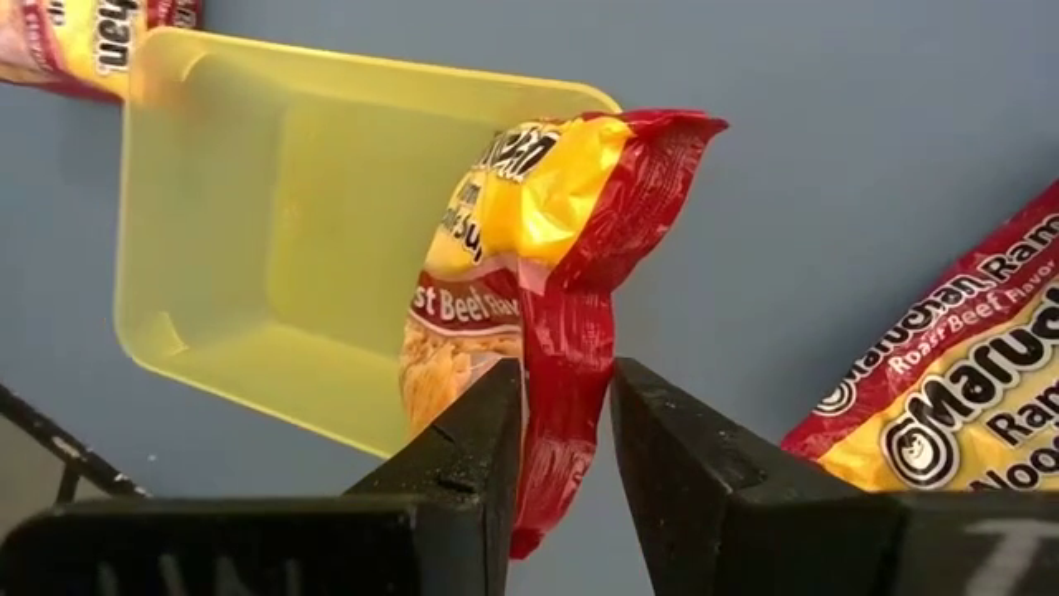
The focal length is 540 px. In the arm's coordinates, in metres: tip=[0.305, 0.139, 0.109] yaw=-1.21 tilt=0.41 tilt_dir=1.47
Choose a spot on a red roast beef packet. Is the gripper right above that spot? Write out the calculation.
Red roast beef packet: at (530, 283)
Going straight down, the gripper lands at: (580, 389)
Gap right in the image ≈ -0.009 m
Gap up in the image ≈ 0.022 m
Image right, in the arm's axes = (cos(yaw), sin(yaw)) = (cos(-1.21), sin(-1.21)) = (0.353, -0.936)
Image up, in the arm's axes = (-sin(yaw), cos(yaw)) = (0.936, 0.353)
Move = gap right × image right + gap up × image up = -0.009 × (0.353, -0.936) + 0.022 × (0.936, 0.353) = (0.017, 0.016) m
Target = tip + move = (0.305, 0.139) + (0.017, 0.016) = (0.322, 0.155) m
Length of the move = √(0.017² + 0.016²) = 0.023 m
Lined up (within 0.02 m)? 0.023 ≥ 0.02, so no
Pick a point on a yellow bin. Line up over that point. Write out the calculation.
Yellow bin: at (265, 216)
Going straight down, the gripper lands at: (580, 389)
Gap right in the image ≈ -0.187 m
Gap up in the image ≈ 0.029 m
Image right, in the arm's axes = (cos(yaw), sin(yaw)) = (cos(-1.21), sin(-1.21)) = (0.353, -0.936)
Image up, in the arm's axes = (-sin(yaw), cos(yaw)) = (0.936, 0.353)
Move = gap right × image right + gap up × image up = -0.187 × (0.353, -0.936) + 0.029 × (0.936, 0.353) = (-0.039, 0.185) m
Target = tip + move = (0.305, 0.139) + (-0.039, 0.185) = (0.266, 0.324) m
Length of the move = √((-0.039)² + 0.185²) = 0.189 m
Lined up already (within 0.02 m)? 0.189 ≥ 0.02, so no
